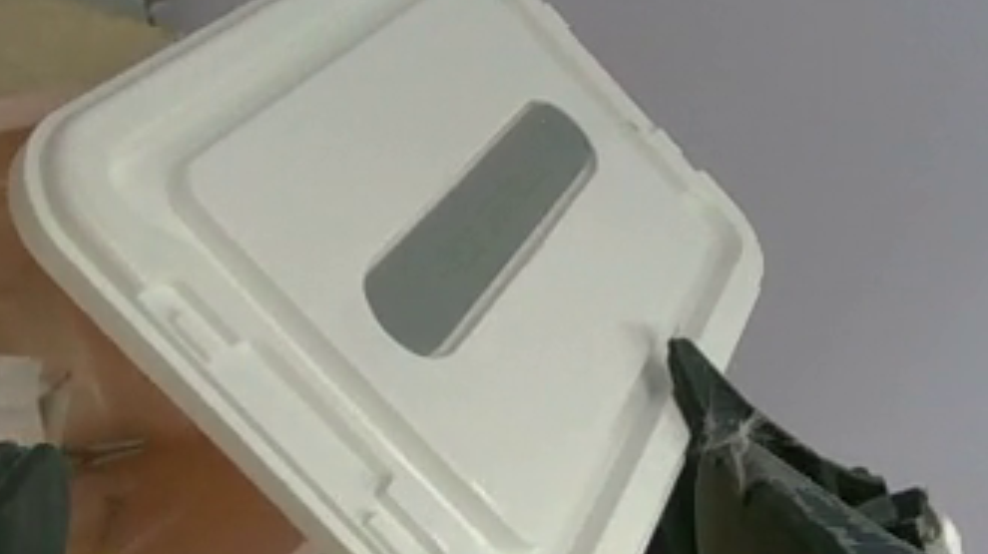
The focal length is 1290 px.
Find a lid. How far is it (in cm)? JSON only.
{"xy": [384, 232], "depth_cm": 39.0}
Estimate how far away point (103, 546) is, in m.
0.590
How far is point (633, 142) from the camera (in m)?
0.511
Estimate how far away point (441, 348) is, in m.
0.382
